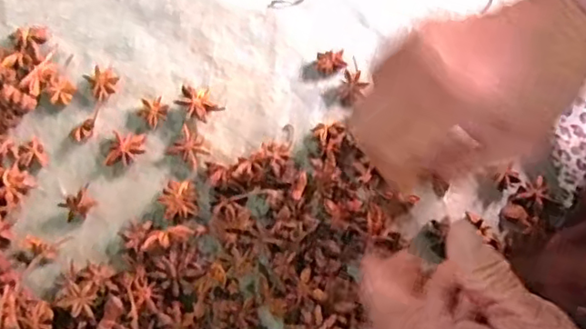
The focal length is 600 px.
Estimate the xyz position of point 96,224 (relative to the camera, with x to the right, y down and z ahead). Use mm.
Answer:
(-134, 41, 410)

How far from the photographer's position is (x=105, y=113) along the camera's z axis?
42.6 centimetres

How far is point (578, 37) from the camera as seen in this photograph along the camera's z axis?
0.276 meters

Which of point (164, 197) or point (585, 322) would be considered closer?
point (585, 322)

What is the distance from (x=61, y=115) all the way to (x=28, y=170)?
0.044 meters

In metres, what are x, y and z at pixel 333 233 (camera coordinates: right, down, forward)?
(0.027, 0.045, 0.398)

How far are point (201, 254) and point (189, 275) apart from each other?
22 millimetres

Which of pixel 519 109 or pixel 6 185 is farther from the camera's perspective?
pixel 6 185

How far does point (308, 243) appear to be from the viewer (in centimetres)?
38.9

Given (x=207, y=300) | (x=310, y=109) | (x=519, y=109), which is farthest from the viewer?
(x=310, y=109)

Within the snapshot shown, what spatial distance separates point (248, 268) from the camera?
0.396 m

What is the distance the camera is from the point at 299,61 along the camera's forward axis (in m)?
0.443

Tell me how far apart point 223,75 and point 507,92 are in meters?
0.226

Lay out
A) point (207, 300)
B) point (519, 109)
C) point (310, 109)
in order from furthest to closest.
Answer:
point (310, 109), point (207, 300), point (519, 109)

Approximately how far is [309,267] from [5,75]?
0.825 ft

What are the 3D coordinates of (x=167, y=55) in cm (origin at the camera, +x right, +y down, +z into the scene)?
(-9.2, -8.0, 44.2)

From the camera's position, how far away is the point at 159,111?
0.420 m

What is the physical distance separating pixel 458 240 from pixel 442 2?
9.83 inches

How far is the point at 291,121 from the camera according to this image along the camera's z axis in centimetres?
43.0

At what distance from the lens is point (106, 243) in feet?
1.335

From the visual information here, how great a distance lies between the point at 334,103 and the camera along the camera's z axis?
17.04 inches

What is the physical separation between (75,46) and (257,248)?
0.664 feet
